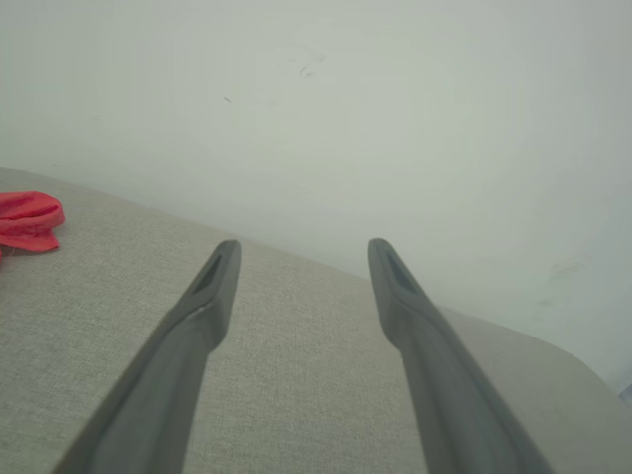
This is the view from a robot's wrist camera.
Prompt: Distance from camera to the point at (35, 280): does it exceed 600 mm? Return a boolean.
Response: false

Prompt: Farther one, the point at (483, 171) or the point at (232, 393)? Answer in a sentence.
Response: In this photo, of the point at (483, 171) and the point at (232, 393), the more distant one is the point at (483, 171).

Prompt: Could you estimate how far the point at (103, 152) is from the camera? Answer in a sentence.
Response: The camera sees the point at (103, 152) at a depth of 568 mm.

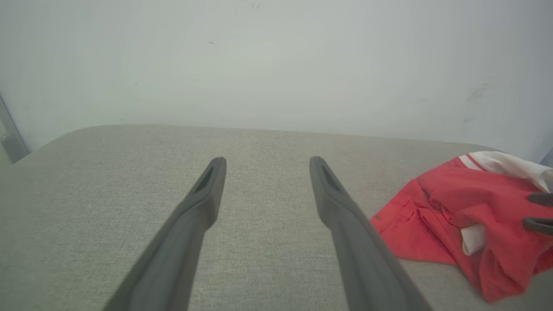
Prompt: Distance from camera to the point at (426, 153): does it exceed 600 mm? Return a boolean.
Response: false

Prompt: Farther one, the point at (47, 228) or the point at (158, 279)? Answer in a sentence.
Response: In this photo, of the point at (47, 228) and the point at (158, 279), the more distant one is the point at (47, 228).

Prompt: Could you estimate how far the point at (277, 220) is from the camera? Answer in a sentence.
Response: The camera sees the point at (277, 220) at a depth of 246 mm.

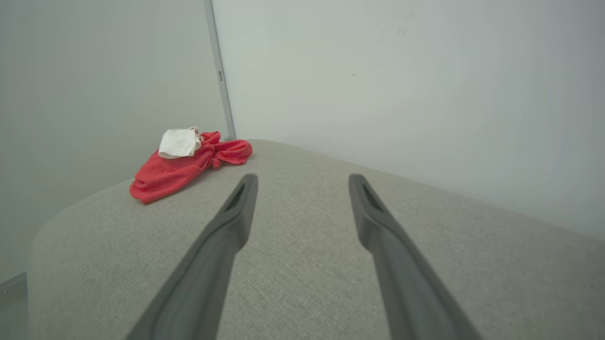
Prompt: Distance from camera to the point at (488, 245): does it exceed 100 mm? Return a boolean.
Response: true

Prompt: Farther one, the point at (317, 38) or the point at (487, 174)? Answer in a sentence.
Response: In this photo, of the point at (317, 38) and the point at (487, 174), the more distant one is the point at (317, 38).

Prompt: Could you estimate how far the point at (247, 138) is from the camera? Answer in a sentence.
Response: The camera sees the point at (247, 138) at a depth of 996 mm.

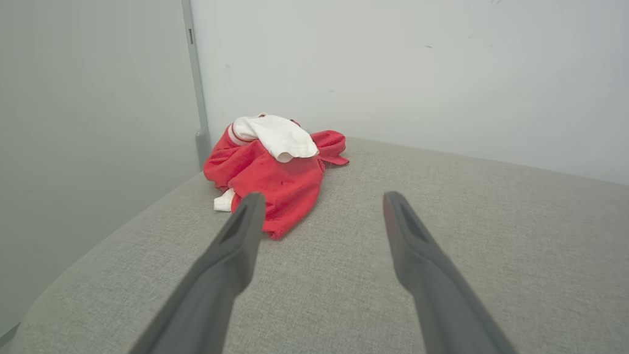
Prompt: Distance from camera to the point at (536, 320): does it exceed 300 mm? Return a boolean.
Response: false

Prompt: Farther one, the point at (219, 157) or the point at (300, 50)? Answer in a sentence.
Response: In this photo, of the point at (219, 157) and the point at (300, 50), the more distant one is the point at (300, 50).

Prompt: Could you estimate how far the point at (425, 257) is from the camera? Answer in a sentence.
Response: The camera sees the point at (425, 257) at a depth of 73 mm.

